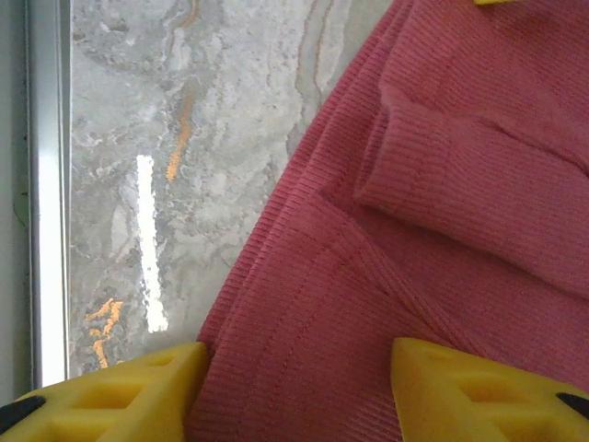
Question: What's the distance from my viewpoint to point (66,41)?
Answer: About 10.8 cm.

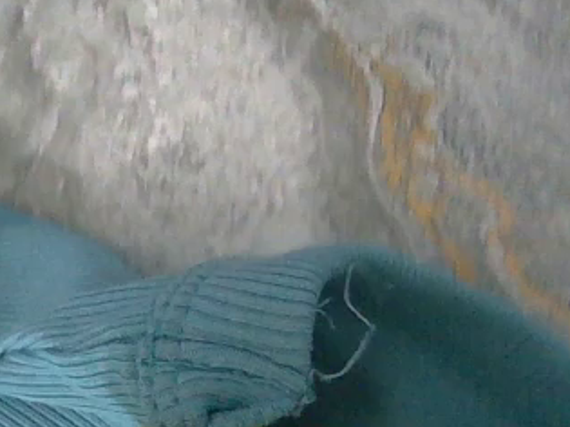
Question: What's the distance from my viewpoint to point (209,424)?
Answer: About 9.1 cm.

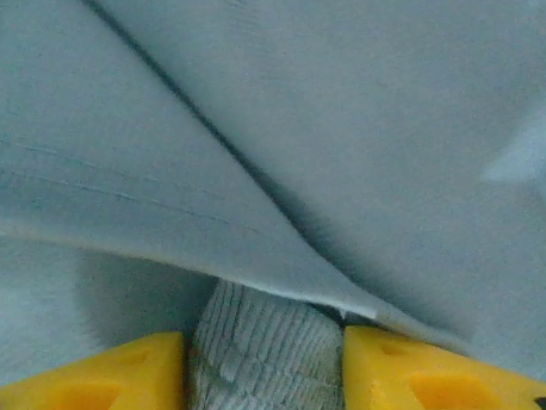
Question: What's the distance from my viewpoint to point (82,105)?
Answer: About 8.3 cm.

